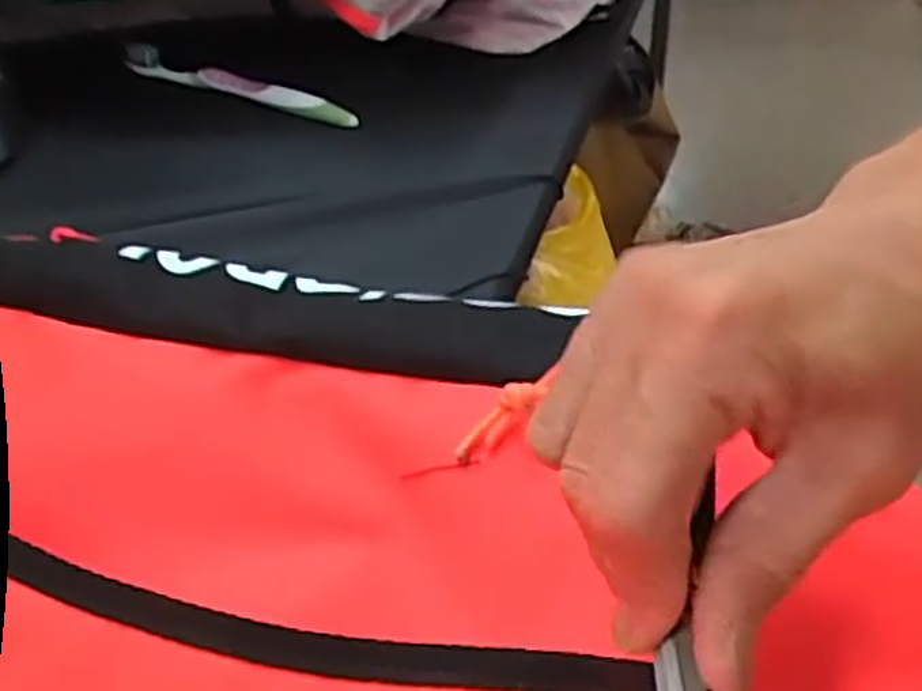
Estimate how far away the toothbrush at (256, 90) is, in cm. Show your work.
Edges: (125, 54), (360, 125)
Physical size across the view ~ 15.4 cm
Size in pixels = sqrt((360 - 125)**2 + (125 - 54)**2) = 245 px
Focal length ~ 960 px
Depth = focal length * physical size / size in pixels = 960 * 15.4 / 245 = 60.3 cm
